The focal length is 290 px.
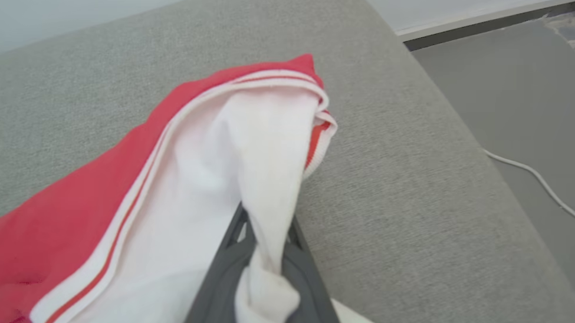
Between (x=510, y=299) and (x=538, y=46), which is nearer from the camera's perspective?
(x=510, y=299)

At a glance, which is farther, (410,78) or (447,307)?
(410,78)

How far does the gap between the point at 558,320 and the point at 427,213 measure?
0.096 metres

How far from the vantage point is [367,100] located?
0.255 meters

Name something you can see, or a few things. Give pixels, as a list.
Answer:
- loose white cable (558, 201)
- grey floor (569, 99)

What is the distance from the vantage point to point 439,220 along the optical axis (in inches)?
7.92

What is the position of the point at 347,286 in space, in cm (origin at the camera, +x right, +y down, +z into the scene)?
(3.7, 7.8, 17.8)

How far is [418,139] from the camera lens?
234mm

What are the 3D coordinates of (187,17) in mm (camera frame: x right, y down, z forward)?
(-113, -161, 333)

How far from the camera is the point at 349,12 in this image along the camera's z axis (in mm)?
327

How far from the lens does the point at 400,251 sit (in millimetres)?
190

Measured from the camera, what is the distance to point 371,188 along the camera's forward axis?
0.211 metres

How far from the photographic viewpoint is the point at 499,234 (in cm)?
19.7

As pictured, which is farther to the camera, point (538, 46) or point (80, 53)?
point (538, 46)

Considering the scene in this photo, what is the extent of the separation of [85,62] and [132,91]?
0.292ft

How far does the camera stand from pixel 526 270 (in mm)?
185

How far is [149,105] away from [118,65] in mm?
80

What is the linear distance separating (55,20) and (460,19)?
73.5 cm
